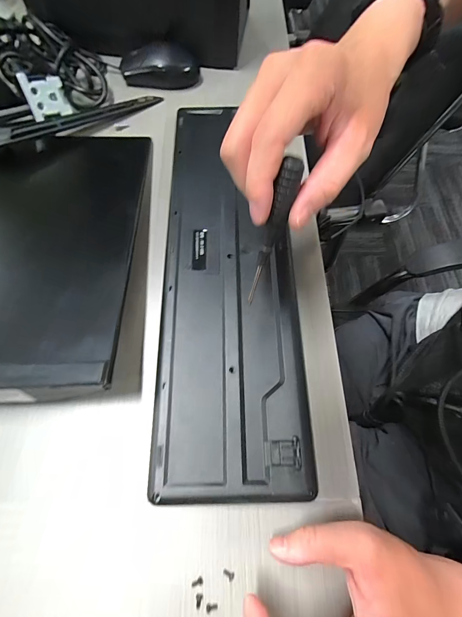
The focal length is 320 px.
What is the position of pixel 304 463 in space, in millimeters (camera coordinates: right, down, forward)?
(56, 118, 243)

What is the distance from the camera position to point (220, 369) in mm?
272

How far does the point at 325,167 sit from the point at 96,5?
44.6 cm

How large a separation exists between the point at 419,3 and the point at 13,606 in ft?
1.739

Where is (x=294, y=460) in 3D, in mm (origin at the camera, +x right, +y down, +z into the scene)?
(48, 116, 243)

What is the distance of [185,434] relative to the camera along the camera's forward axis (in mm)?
250

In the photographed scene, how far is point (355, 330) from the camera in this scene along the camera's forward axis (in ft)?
1.717

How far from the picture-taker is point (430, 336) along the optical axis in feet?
1.409

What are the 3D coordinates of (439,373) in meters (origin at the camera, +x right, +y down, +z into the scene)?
(0.243, 0.075, 0.371)

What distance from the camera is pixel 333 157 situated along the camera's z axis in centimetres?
18.9

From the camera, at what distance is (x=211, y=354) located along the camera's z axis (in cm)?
27.7

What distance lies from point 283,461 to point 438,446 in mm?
220

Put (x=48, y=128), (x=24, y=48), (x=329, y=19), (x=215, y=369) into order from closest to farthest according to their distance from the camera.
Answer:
(x=215, y=369)
(x=48, y=128)
(x=24, y=48)
(x=329, y=19)

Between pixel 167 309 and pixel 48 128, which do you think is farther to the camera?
pixel 48 128

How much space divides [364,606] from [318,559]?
3.2 cm

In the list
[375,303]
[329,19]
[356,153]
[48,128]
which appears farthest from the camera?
[329,19]

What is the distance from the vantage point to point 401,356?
42.9cm

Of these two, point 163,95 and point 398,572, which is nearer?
point 398,572

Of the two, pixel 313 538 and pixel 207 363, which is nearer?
pixel 313 538

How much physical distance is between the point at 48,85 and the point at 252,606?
0.536 meters

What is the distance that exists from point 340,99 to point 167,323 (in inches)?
8.20

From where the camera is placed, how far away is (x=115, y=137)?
1.311ft

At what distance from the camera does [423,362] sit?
1.306ft
